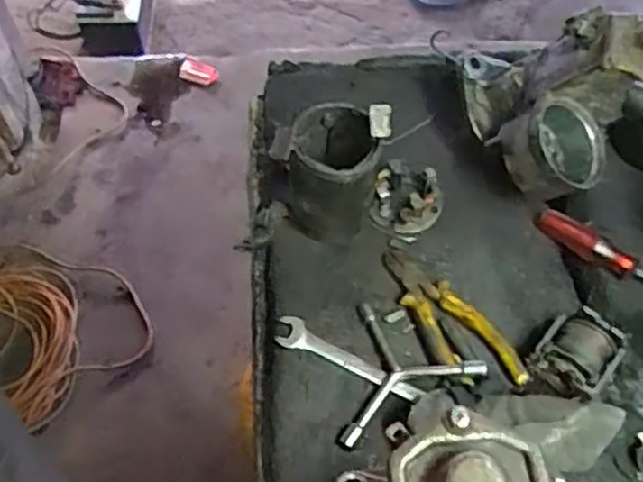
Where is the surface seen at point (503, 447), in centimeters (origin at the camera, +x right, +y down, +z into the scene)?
(7.6, 8.6, 29.8)

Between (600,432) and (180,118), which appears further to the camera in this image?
(180,118)

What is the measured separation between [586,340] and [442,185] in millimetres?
212

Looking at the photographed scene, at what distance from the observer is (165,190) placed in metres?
1.76

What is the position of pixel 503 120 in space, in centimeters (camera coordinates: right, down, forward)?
(16.5, -11.0, 65.0)

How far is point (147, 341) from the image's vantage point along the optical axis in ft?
4.87

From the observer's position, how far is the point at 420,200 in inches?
25.98

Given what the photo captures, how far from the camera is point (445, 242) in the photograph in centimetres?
67.0

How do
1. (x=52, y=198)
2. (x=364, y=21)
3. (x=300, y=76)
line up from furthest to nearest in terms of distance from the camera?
(x=364, y=21) → (x=52, y=198) → (x=300, y=76)

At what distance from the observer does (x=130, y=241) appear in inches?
65.39

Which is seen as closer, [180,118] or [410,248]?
[410,248]

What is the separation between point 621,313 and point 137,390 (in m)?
1.09

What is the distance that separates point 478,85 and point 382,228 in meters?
0.16

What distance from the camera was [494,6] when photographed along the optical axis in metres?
2.51

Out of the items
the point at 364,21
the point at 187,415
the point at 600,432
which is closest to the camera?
the point at 600,432

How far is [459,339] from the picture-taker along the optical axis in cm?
60.6

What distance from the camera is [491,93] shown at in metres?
0.67

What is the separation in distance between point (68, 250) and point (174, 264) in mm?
262

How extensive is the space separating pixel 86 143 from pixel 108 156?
0.260ft

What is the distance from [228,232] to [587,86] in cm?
114.3

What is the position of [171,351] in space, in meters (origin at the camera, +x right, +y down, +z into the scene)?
(-0.306, 0.227, 1.479)

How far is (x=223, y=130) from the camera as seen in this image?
1807 millimetres

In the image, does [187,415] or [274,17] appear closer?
[187,415]
